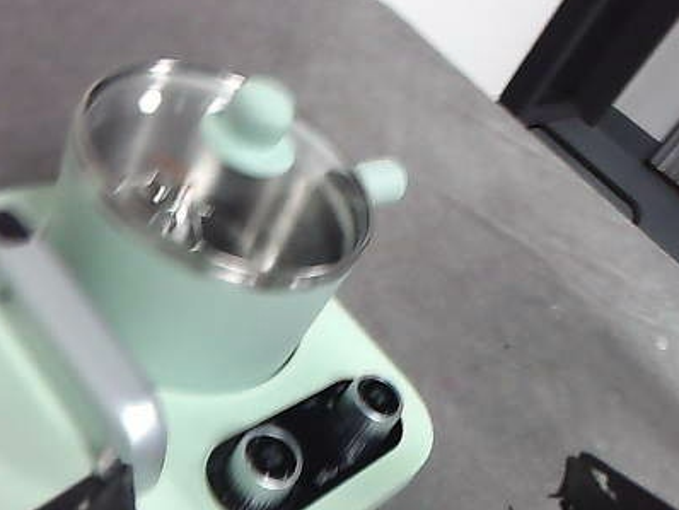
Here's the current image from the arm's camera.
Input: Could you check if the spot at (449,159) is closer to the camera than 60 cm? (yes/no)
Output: No.
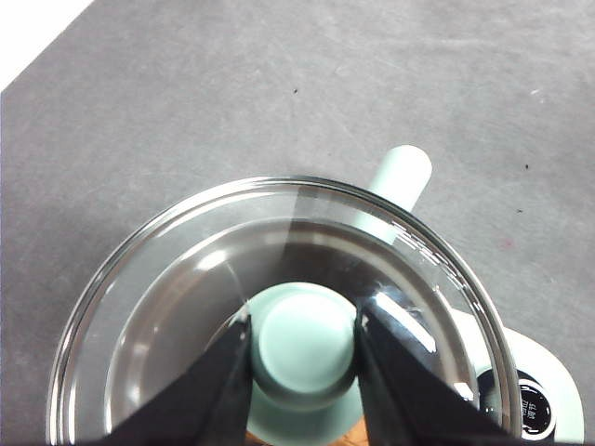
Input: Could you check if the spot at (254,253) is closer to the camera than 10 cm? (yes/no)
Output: No.
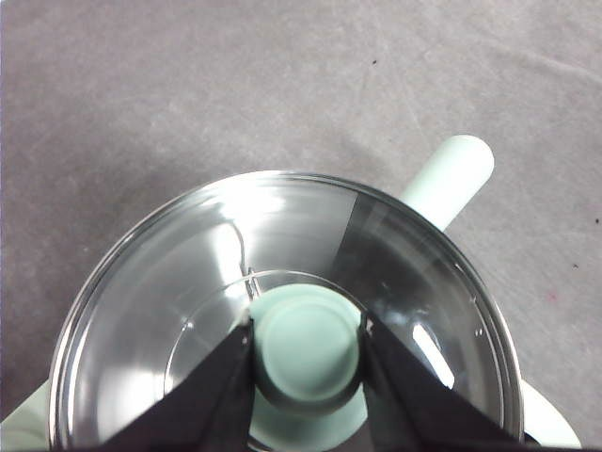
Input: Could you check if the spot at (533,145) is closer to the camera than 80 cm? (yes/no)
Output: Yes.
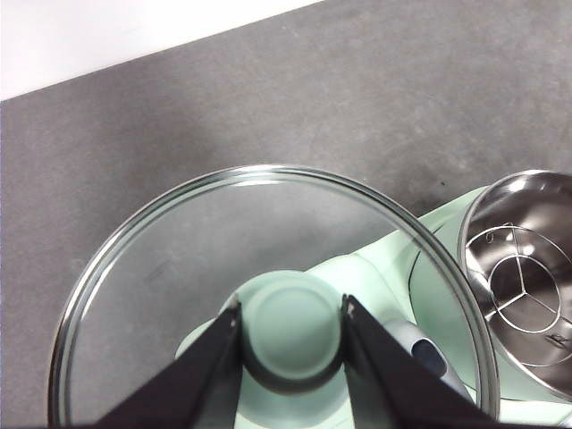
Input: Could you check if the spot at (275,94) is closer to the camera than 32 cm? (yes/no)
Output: No.
